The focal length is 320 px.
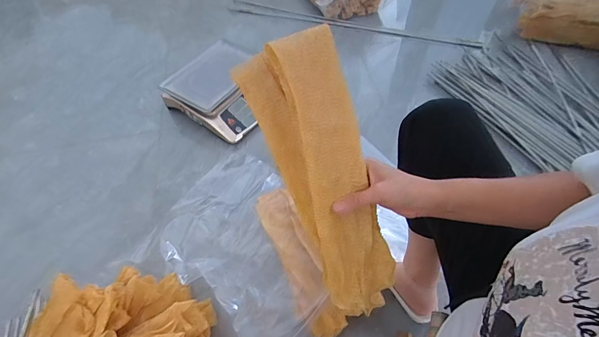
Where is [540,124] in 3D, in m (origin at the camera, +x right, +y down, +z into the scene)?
(0.748, -0.136, 0.985)

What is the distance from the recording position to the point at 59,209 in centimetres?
89.5

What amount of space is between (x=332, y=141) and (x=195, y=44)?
1210 mm

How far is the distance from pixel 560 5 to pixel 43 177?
72.62 inches

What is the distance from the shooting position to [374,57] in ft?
4.26

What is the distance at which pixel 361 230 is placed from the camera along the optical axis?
16.14 inches

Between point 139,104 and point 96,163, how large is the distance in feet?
0.94

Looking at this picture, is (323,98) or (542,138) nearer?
(323,98)

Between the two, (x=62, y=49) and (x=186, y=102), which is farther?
(x=62, y=49)

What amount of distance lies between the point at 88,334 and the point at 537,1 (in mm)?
1668

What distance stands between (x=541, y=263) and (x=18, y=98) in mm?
1609

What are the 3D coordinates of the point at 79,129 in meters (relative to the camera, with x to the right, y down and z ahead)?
(-0.753, -0.134, 1.085)

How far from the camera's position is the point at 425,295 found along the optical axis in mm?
667

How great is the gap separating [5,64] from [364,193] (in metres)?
1.74

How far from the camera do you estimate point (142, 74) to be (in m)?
1.28

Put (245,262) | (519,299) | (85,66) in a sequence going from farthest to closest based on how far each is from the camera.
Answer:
(85,66) > (245,262) > (519,299)

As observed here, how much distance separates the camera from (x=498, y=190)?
0.36 metres

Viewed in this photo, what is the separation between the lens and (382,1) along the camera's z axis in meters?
1.41

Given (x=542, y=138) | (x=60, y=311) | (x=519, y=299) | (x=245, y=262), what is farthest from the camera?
(x=542, y=138)

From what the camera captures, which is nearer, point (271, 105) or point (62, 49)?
point (271, 105)

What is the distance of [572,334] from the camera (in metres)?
0.22

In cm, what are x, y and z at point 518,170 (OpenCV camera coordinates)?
(64.9, 0.7, 94.0)

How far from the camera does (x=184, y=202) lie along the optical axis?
89.8 centimetres
